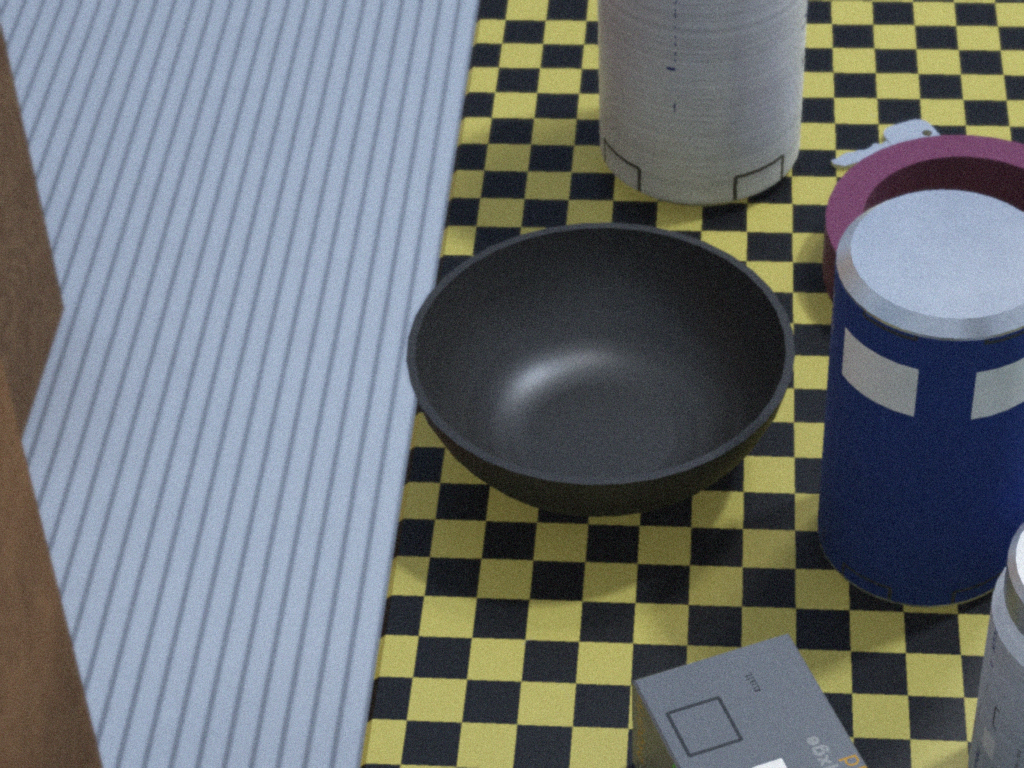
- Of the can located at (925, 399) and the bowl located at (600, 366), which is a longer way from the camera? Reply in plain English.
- The bowl is the more distant one.
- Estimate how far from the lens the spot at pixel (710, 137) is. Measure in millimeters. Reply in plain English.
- 880 millimetres.
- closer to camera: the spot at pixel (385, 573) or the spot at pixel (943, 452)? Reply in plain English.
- The spot at pixel (943, 452), by the look of it.
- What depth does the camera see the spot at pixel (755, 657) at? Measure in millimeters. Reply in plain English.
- The spot at pixel (755, 657) sits about 698 millimetres away.
